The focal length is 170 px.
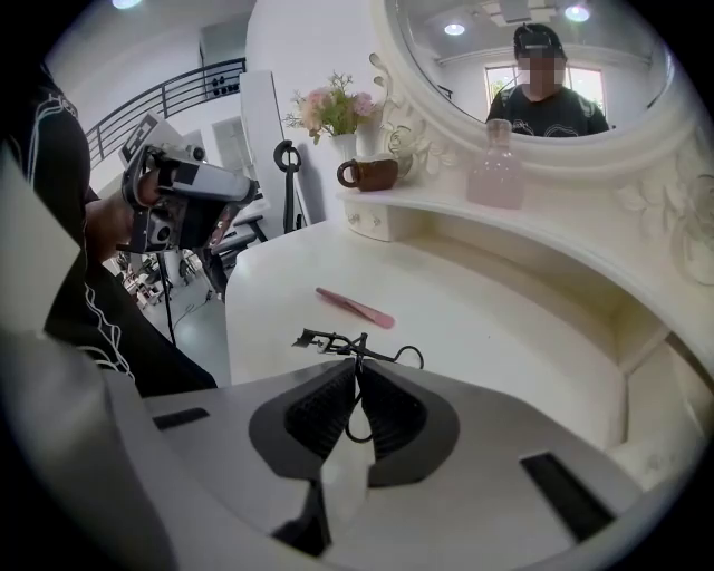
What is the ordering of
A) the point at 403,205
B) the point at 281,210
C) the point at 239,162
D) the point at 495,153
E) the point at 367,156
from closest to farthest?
1. the point at 495,153
2. the point at 403,205
3. the point at 367,156
4. the point at 281,210
5. the point at 239,162

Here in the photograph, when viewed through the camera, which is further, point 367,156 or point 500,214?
point 367,156

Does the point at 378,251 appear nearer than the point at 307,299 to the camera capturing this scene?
No

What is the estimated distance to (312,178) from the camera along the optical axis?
887mm

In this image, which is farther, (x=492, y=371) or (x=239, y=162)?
(x=239, y=162)

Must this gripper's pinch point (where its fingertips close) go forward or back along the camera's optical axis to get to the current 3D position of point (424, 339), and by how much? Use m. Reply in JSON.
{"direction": "forward", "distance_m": 0.040}

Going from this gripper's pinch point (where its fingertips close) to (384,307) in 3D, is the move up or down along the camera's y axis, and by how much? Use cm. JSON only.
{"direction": "up", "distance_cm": 2.3}

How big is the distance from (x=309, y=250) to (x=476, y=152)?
352 mm

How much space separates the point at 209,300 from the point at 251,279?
8.001 feet

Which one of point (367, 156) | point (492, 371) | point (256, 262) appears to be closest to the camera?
point (492, 371)

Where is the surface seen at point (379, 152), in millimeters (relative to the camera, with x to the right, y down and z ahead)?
(51, -319, 357)

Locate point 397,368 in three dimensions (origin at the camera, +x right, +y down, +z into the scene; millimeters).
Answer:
(23, 52, 93)

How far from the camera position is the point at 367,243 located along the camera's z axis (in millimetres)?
333

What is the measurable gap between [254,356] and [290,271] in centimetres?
16.7

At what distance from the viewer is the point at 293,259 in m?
0.33

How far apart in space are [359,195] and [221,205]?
0.23 metres

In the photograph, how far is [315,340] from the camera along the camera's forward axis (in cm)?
16.2

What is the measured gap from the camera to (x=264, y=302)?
0.737 ft

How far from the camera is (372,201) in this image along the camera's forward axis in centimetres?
27.8

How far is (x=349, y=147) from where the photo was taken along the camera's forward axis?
1.252 ft

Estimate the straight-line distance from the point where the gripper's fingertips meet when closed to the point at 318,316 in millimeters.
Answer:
94

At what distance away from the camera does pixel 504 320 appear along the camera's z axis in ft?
0.47

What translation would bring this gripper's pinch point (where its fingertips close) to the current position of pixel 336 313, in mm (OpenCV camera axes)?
(-19, -15, 83)

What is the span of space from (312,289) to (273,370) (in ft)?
0.40

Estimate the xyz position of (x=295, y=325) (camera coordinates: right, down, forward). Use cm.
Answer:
(-7.4, 5.1, 18.3)

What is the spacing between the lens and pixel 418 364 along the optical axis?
128 mm

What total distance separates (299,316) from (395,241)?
22.8cm
